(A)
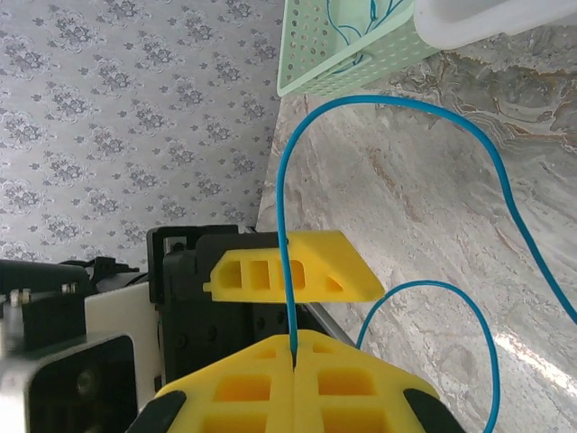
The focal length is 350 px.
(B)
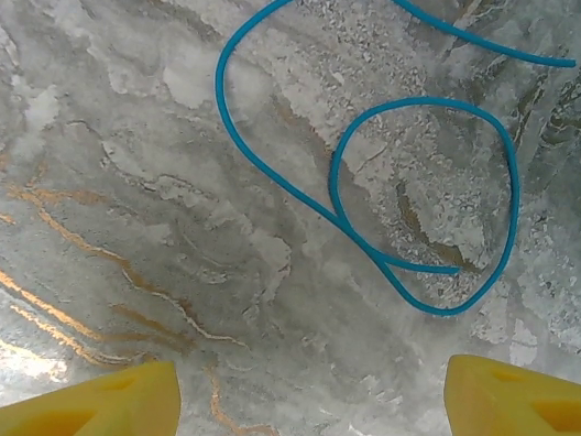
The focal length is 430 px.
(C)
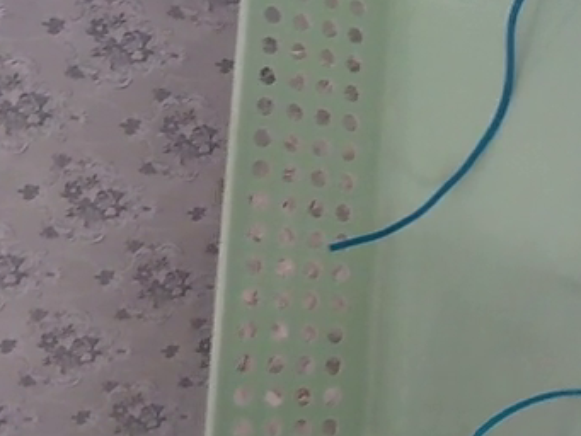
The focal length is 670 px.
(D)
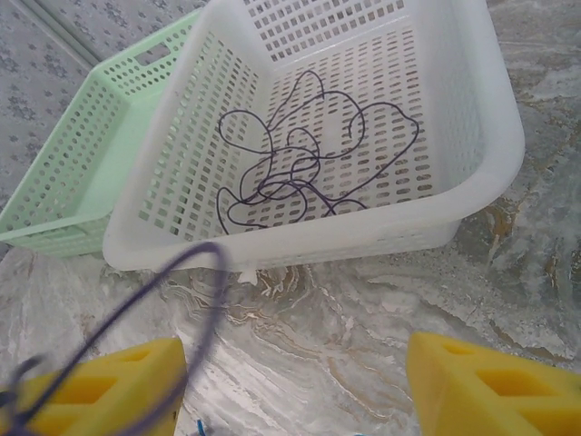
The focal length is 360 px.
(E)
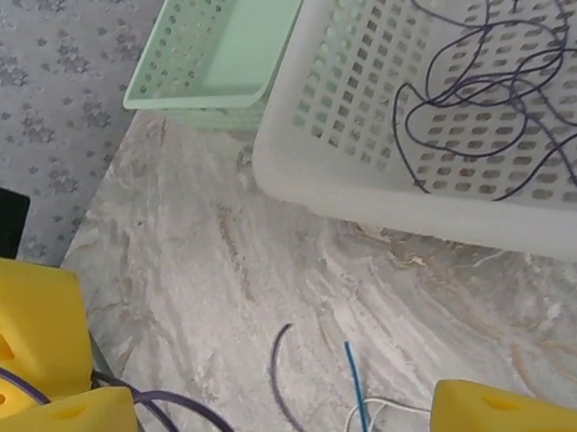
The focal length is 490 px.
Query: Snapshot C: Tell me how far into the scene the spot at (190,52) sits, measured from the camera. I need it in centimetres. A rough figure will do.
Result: 49 cm
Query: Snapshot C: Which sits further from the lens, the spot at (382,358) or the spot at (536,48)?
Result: The spot at (382,358)
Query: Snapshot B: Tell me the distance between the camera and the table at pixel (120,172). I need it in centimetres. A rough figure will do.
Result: 10 cm
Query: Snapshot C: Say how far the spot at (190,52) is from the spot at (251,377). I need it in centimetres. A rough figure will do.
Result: 28 cm
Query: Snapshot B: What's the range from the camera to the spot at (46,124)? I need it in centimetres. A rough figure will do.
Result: 9 cm
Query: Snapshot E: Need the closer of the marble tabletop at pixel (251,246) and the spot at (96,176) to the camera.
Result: The marble tabletop at pixel (251,246)
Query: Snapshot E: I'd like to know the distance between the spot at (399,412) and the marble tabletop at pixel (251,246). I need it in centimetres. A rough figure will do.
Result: 20 cm
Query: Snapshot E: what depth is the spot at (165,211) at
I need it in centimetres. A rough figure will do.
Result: 56 cm
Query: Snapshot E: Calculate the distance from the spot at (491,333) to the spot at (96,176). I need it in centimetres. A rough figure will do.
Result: 67 cm
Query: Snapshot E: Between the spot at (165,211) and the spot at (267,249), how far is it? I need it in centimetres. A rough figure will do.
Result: 19 cm
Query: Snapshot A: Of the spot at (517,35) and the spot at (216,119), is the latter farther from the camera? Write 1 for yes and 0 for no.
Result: 1
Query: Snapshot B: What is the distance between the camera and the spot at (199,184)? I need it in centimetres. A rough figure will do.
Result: 10 cm
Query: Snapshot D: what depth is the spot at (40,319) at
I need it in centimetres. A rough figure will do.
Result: 44 cm
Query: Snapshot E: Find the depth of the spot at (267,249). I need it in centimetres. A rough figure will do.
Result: 42 cm
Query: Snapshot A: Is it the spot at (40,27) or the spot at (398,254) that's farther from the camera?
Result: The spot at (40,27)
